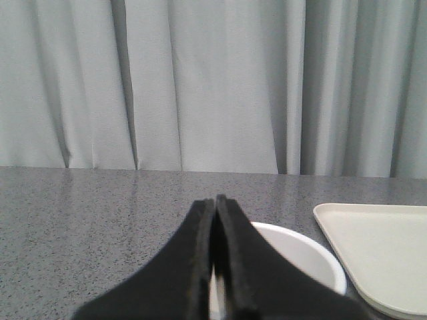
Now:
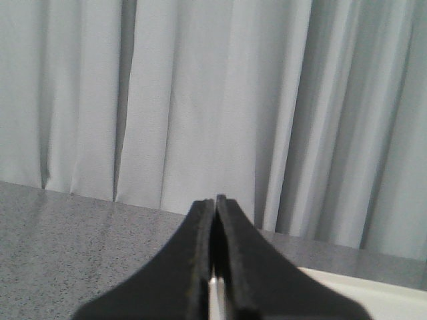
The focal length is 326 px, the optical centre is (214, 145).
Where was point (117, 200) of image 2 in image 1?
[139, 167]
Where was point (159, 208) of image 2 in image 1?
[180, 168]
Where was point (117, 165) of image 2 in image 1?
[132, 134]
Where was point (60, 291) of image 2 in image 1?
[95, 258]
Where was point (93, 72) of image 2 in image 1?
[88, 43]
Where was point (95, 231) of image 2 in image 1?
[122, 199]
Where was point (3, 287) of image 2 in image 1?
[40, 262]
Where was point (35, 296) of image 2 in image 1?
[72, 265]
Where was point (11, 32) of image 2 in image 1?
[0, 17]
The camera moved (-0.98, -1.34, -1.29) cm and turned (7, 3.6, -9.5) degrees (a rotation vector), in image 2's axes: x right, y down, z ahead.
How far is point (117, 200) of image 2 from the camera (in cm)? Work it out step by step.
In image 1: (139, 167)
Lens distortion: small
With the camera's turn undone = (139, 167) rotated by (-7, -3.6, 9.5) degrees = (110, 193)
Shift in x = 110 − 117 = -7 px, too small to triangulate
Depth by eye ≈ 64.5 cm
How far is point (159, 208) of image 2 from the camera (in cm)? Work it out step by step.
In image 1: (180, 168)
Lens distortion: small
With the camera's turn undone = (180, 168) rotated by (-7, -3.6, 9.5) degrees = (152, 201)
Shift in x = 152 − 159 = -7 px, too small to triangulate
Depth by eye ≈ 65.2 cm
